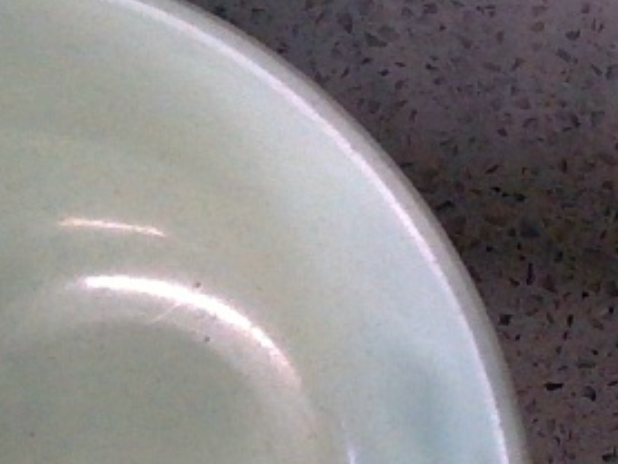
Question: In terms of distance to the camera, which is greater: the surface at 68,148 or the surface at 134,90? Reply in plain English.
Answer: Between the surface at 68,148 and the surface at 134,90, the more distant from the lens is the surface at 68,148.

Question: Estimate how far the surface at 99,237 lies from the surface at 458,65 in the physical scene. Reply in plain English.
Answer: A straight line from the surface at 458,65 to the surface at 99,237 would be 64 millimeters long.

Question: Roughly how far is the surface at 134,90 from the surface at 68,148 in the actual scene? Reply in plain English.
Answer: Between the surface at 134,90 and the surface at 68,148, the distance is 26 millimeters.

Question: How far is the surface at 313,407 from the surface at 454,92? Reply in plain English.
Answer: The estimated distance from the surface at 454,92 to the surface at 313,407 is 57 millimeters.

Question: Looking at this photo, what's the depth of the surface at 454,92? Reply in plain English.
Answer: The camera is separated from the surface at 454,92 by 149 millimeters.

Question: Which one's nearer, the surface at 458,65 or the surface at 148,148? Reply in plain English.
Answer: From the camera's viewpoint, the closer of the surface at 458,65 and the surface at 148,148 is the surface at 148,148.

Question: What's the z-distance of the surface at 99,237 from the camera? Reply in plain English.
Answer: The range from the camera to the surface at 99,237 is 150 millimeters.

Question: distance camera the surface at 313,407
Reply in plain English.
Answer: The camera is separated from the surface at 313,407 by 146 millimeters.

